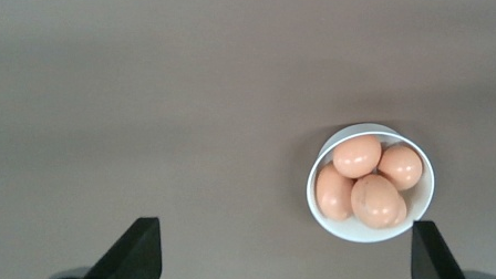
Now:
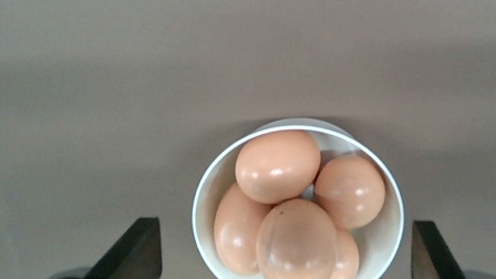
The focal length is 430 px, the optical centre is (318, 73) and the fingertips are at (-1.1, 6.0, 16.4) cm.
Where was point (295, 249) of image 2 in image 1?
[378, 203]
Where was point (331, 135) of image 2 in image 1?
[387, 135]
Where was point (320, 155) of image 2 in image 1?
[381, 145]
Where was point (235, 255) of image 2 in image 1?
[333, 209]
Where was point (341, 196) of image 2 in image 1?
[397, 171]
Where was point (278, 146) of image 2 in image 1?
[357, 145]
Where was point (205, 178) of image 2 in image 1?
[315, 166]
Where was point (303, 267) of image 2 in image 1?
[383, 212]
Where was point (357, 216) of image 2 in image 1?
[407, 182]
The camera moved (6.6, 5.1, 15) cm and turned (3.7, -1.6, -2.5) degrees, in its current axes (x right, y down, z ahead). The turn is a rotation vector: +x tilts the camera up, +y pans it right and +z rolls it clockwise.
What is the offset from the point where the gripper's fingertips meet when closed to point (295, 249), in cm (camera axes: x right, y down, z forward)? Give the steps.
Match in image 1: (378, 203)
Lens distortion: small
With the camera's turn undone = (378, 203) rotated by (-3.7, 1.6, 2.5) degrees = (385, 237)
Parallax in x = 385 − 295 = 90 px
Pixels from centre = 385 − 318 = 67 px
Depth = (focal length × move right − pixels from centre × move ahead) / parallax = (430 × 6.6 − 67 × 15) / 90 = (2838 − 1005) / 90 = 1833 / 90 = 20.4 cm
Right of the camera = (x − centre x) × depth / focal length = (295 − 318) × 20.4 / 430 = -1.1 cm
Down from the camera = (y − centre y) × depth / focal length = (249 − 73) × 20.4 / 430 = 8.3 cm
From the fingertips = (right, down, depth) − fingertips = (-1.1, 8.3, 20.4) − (-1.1, 6.0, 16.4) = (0.0, 2.3, 4.0) cm
If I closed now, would that point be between the fingertips? no
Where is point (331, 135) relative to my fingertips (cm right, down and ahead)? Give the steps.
Match in image 1: (387, 135)
Lens distortion: small
With the camera's turn undone = (387, 135) rotated by (-3.7, 1.6, 2.5) degrees = (397, 167)
Parallax in x = 397 − 331 = 66 px
Pixels from centre = 397 − 318 = 79 px
Depth = (focal length × move right − pixels from centre × move ahead) / parallax = (430 × 6.6 − 79 × 15) / 66 = (2838 − 1185) / 66 = 1653 / 66 = 25.0 cm
Right of the camera = (x − centre x) × depth / focal length = (331 − 318) × 25.0 / 430 = 0.8 cm
Down from the camera = (y − centre y) × depth / focal length = (135 − 73) × 25.0 / 430 = 3.6 cm
From the fingertips = (right, down, depth) − fingertips = (0.8, 3.6, 25.0) − (-1.1, 6.0, 16.4) = (1.9, -2.4, 8.6) cm
If I closed now, would that point be between the fingertips? no
